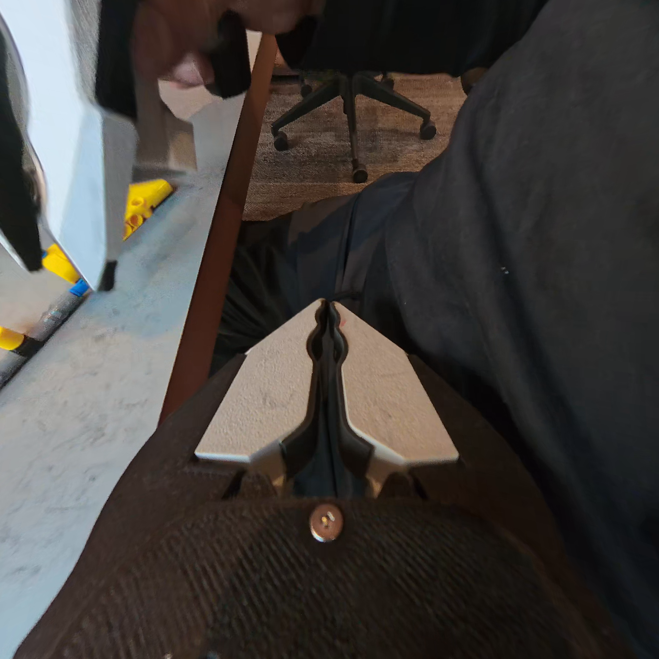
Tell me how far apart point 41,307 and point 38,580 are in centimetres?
11.1

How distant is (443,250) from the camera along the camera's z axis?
0.371ft

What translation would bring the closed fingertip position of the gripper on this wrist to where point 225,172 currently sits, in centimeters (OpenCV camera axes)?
(-6.3, -8.0, 1.5)

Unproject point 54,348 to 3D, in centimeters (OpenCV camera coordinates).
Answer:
(-12.3, 0.8, 12.4)

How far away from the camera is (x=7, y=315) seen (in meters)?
0.13

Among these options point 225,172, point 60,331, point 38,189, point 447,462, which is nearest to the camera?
point 447,462

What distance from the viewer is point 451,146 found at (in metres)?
0.12

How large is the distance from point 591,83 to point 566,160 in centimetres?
2.8

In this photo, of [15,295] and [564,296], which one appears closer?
[564,296]

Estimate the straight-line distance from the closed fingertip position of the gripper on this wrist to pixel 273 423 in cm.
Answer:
9.1

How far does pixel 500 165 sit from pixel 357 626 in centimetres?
13.8

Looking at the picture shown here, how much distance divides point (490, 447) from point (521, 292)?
0.171ft

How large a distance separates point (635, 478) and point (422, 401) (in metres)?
0.05

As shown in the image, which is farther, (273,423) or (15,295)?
(15,295)

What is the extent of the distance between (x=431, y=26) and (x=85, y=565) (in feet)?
0.90

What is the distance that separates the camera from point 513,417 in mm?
85

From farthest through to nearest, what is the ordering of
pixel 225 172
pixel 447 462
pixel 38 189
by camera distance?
pixel 225 172
pixel 38 189
pixel 447 462

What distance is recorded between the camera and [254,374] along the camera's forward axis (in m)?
0.09

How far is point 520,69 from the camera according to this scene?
108 mm

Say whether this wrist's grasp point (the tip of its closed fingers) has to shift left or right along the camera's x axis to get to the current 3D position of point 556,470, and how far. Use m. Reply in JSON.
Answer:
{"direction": "right", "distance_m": 0.064}

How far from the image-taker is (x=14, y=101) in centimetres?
9.9

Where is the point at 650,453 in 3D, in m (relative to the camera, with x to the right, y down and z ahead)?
(0.075, 0.029, 0.065)

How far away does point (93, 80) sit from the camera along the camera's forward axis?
0.241ft

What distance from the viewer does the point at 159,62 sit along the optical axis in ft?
0.34

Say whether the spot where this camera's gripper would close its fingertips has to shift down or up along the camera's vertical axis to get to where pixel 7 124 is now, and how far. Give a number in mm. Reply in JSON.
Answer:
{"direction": "up", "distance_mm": 58}

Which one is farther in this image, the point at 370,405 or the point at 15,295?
the point at 15,295

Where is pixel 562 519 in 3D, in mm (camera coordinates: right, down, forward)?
(67, 55, 80)
